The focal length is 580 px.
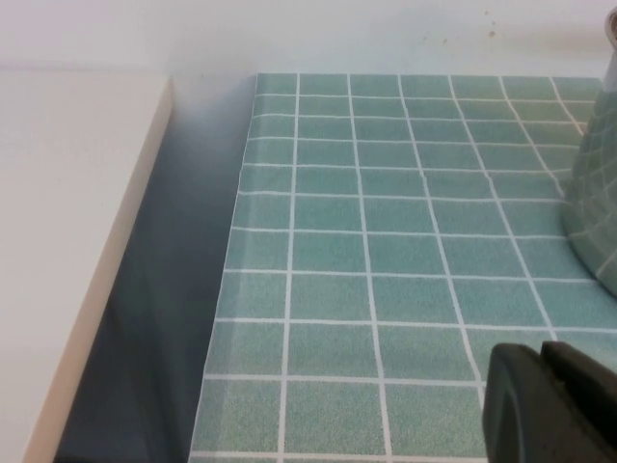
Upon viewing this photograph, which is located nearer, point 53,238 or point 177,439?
point 53,238

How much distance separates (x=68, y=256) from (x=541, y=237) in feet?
1.03

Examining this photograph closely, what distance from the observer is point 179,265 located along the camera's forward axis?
75.0cm

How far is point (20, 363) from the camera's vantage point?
311 millimetres

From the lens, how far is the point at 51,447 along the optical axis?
0.29 metres

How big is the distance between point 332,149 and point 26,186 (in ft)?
0.78

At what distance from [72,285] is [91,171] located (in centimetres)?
13.2

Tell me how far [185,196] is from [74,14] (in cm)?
22.0

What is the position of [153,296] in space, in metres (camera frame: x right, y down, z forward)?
(-0.203, 0.077, 0.782)

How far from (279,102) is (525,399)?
490 millimetres

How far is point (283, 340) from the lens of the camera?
0.32 m

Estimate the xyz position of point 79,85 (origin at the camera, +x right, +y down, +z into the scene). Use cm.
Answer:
(-22.1, -15.1, 57.5)

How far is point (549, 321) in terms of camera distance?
340 millimetres

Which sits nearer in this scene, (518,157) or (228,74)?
(518,157)

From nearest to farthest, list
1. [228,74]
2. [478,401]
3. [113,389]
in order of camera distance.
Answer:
1. [478,401]
2. [228,74]
3. [113,389]

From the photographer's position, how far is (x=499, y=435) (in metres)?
0.10

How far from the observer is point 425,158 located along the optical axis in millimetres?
481

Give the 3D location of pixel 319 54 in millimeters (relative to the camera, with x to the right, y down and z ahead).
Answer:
(14, -185, 585)

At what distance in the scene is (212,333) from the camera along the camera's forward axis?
0.33 meters

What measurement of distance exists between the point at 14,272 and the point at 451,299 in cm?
27.0

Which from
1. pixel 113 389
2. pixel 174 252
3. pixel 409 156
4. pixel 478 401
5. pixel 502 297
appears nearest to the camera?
pixel 478 401

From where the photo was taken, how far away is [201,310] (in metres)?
0.80

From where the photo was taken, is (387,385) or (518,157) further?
(518,157)
